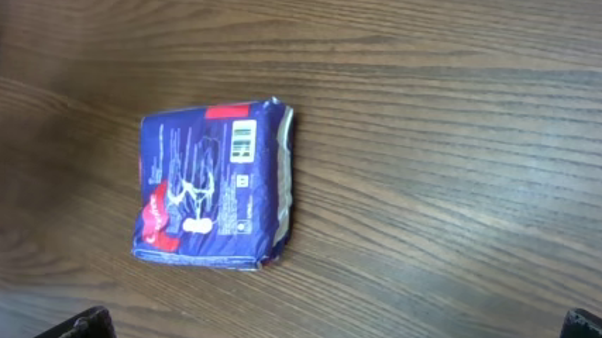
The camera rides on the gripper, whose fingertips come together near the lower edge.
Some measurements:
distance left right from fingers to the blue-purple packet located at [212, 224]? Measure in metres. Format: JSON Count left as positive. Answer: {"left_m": 0.093}
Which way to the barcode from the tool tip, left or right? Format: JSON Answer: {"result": "left"}
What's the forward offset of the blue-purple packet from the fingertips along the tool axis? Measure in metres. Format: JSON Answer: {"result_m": 0.220}
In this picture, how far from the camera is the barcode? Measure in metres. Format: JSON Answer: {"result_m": 0.347}
